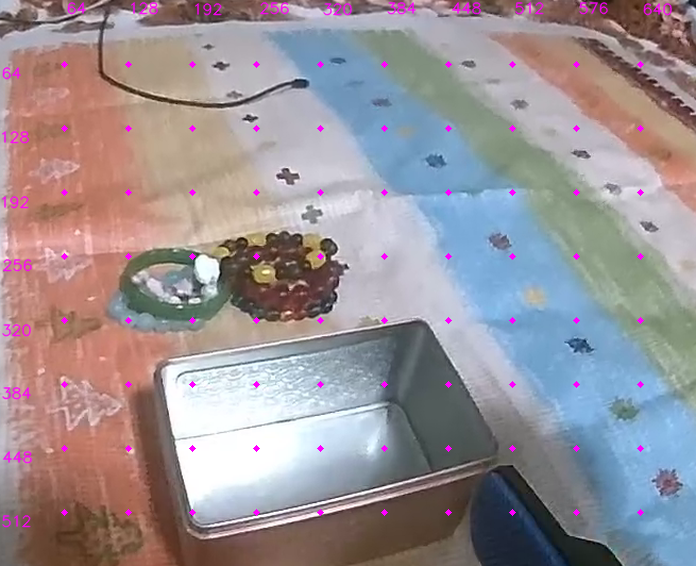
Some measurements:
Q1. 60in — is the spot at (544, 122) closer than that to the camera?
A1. yes

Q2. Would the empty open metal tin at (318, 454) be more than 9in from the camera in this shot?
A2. yes

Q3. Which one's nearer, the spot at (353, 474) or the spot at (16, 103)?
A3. the spot at (353, 474)

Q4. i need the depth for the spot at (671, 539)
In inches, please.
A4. 12.8in

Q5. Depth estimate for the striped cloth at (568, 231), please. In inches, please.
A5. 21.5in

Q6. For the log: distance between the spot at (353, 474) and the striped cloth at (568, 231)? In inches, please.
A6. 12.5in

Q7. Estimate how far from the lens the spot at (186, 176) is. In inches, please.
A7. 20.5in

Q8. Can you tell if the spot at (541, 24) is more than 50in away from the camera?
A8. no

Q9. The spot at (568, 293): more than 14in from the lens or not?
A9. yes

